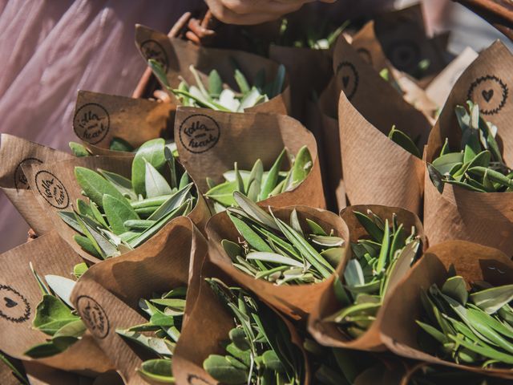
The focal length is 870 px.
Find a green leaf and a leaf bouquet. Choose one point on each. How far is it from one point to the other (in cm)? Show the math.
Green leaf: pixel (139, 163), depth: about 60.5 cm
Leaf bouquet: pixel (130, 201), depth: about 60.3 cm
Offset across the image: about 2.7 cm
Depth offset = 60.5 - 60.3 = 0.2 cm
Total distance = sqrt(offset across the image^2 + depth offset^2) = sqrt(2.7^2 + 0.2^2) = 2.7 cm
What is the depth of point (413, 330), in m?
0.51
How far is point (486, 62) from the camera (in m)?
0.61
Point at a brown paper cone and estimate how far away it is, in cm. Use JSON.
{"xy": [68, 192], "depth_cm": 59.9}
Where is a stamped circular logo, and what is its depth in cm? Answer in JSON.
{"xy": [199, 133], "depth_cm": 61.3}
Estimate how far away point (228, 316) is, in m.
0.55
